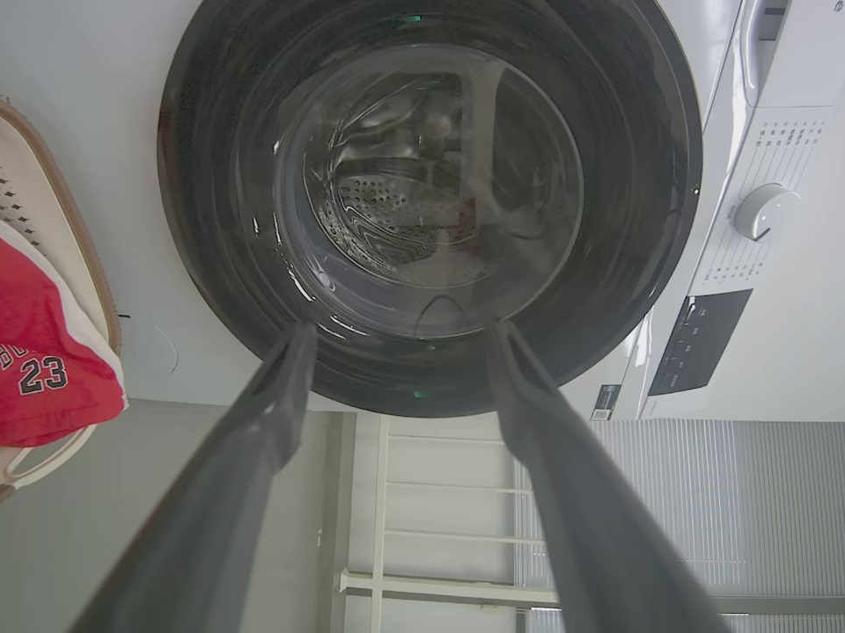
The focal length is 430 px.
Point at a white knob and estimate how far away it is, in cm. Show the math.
Location: (767, 207)
Endpoints: (746, 235), (784, 188)
Span in the image = √((784 − 746)² + (235 − 188)²) = 60 px
Actual span ≈ 5.7 cm
Depth = focal length × actual span ÷ span in the image = 430 × 5.7 ÷ 60 = 40.9 cm
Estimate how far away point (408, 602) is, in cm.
173.8
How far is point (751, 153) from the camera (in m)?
0.40
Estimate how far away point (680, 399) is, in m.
0.57
